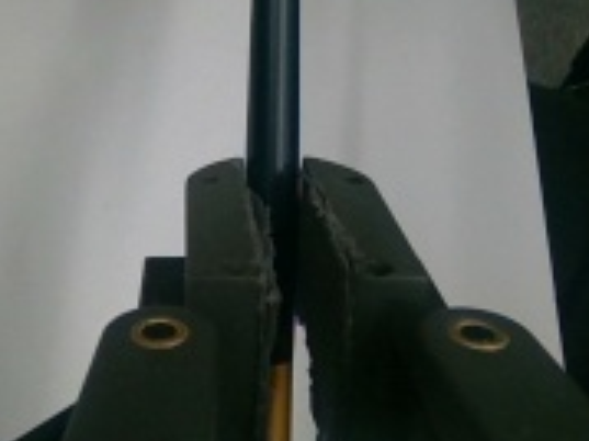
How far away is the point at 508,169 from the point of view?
0.275 m

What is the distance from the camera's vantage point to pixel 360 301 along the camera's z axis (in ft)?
0.247

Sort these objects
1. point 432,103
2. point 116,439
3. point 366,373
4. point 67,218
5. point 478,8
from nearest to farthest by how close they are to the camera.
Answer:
point 116,439 < point 366,373 < point 67,218 < point 432,103 < point 478,8

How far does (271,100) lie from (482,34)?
0.729 feet

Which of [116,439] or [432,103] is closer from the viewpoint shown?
[116,439]

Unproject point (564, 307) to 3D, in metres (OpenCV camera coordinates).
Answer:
(0.123, 0.039, 0.348)

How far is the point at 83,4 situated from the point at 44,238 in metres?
0.089

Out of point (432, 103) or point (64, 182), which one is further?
point (432, 103)

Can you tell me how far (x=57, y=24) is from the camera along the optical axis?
24.0cm

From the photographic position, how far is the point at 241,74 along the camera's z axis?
0.839ft

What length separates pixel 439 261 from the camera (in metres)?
0.252

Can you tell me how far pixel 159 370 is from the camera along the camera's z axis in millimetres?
63

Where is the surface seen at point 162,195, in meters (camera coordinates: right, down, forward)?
(-0.043, -0.008, 0.230)

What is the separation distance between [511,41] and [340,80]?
3.19 inches

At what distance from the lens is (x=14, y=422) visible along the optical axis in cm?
19.4

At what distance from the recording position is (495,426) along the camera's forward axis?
0.058 m

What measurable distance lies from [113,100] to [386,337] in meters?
0.184

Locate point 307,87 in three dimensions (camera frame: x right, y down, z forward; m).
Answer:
(0.004, -0.049, 0.262)

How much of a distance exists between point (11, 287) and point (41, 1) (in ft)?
0.344

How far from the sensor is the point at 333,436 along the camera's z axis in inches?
3.10

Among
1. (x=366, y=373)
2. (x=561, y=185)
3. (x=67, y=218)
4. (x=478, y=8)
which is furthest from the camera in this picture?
(x=561, y=185)

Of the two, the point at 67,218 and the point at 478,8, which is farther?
the point at 478,8

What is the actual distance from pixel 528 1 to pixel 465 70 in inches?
40.95
